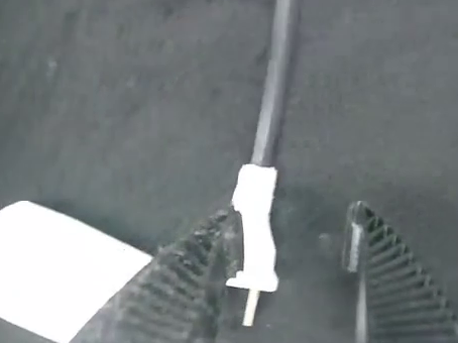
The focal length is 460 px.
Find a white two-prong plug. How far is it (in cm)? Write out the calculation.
Location: (256, 181)
Edges: (252, 164), (252, 324)
Apparent size = 324 − 164 = 160 px
Actual size ≈ 5.6 cm
Depth = focal length × actual size / apparent size = 460 × 5.6 / 160 = 16.1 cm
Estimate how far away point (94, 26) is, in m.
0.141
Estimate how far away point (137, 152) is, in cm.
14.8
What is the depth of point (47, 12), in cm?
14.0
